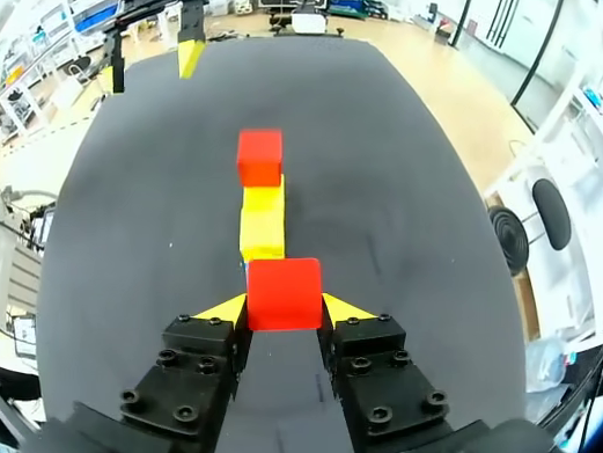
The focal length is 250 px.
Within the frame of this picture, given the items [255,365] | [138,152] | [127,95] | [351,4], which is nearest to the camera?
[255,365]

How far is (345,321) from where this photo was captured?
3.23 inches

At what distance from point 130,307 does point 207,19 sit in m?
4.05

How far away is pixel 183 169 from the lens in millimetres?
290

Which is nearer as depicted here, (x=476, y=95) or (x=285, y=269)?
(x=285, y=269)

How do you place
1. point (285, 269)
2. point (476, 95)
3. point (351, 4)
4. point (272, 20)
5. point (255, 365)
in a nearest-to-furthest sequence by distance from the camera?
1. point (285, 269)
2. point (255, 365)
3. point (476, 95)
4. point (272, 20)
5. point (351, 4)

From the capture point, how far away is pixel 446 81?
196.2 cm

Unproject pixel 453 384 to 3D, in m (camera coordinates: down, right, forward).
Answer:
(0.180, 0.170, 0.192)

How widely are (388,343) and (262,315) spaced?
48 mm

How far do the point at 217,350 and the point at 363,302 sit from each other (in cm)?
19.7

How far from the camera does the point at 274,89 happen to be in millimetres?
374

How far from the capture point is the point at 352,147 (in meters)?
0.32

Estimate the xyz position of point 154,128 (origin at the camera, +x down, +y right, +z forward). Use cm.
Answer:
(-15.7, -24.0, 32.3)

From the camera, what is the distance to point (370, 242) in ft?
0.86

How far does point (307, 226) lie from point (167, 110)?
318 mm

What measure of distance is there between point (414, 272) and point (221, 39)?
9.639 ft

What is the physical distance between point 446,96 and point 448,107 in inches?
7.94

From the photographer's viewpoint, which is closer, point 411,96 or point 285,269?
point 285,269

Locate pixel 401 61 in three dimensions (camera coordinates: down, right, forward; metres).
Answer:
(-1.747, 1.099, 2.041)

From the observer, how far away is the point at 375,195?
29.1cm

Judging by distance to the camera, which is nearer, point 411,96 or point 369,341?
point 369,341

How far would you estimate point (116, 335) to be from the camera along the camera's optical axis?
7.57 inches

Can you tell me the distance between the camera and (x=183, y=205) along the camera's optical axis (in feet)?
0.88
